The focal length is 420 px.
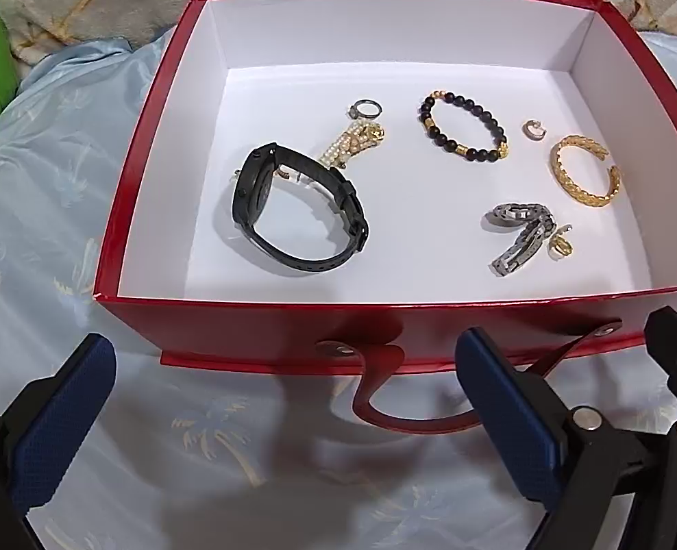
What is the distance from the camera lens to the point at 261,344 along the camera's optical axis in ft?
0.603

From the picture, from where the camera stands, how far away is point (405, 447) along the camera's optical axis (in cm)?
20.2

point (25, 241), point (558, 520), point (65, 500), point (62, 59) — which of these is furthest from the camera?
point (62, 59)

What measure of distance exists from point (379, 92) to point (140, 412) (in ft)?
0.906

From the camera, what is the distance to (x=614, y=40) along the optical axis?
24.2 cm

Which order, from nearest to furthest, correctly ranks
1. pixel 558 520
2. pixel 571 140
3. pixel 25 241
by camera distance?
pixel 558 520 → pixel 25 241 → pixel 571 140

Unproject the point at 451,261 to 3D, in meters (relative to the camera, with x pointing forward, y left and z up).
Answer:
(0.247, -0.068, 0.006)

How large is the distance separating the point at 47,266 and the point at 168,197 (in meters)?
0.122

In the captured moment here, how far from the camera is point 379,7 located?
26.4 cm

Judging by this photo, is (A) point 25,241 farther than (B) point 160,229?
Yes

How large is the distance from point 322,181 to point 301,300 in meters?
0.071

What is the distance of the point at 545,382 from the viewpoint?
85mm

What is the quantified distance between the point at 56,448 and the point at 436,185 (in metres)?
0.252

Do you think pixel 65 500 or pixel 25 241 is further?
pixel 25 241

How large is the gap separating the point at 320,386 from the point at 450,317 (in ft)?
0.308

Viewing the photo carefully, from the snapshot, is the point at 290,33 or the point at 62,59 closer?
the point at 290,33

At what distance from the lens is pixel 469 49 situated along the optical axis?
11.83 inches

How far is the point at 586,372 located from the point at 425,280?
0.120 meters

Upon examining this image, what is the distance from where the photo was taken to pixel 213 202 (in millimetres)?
263

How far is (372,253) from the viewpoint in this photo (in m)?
0.248

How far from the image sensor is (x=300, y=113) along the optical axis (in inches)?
11.61

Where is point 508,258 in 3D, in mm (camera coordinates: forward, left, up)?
(244, -104, 7)

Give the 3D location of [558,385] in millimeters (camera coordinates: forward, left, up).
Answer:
(219, -130, -68)
